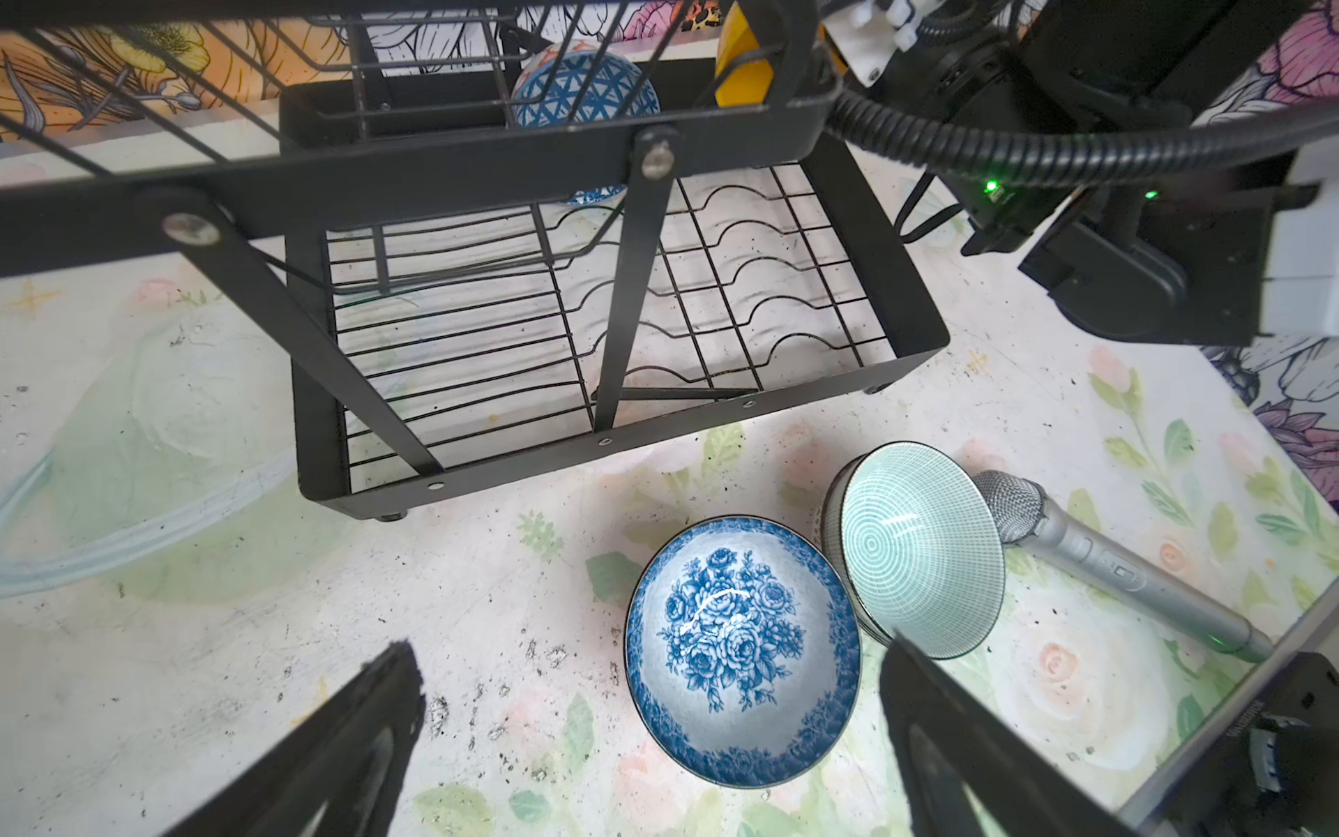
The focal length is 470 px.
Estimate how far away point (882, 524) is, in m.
0.319
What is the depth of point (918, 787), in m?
0.085
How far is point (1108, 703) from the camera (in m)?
0.331
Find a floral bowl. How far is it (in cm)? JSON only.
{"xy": [741, 640], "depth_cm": 27.9}
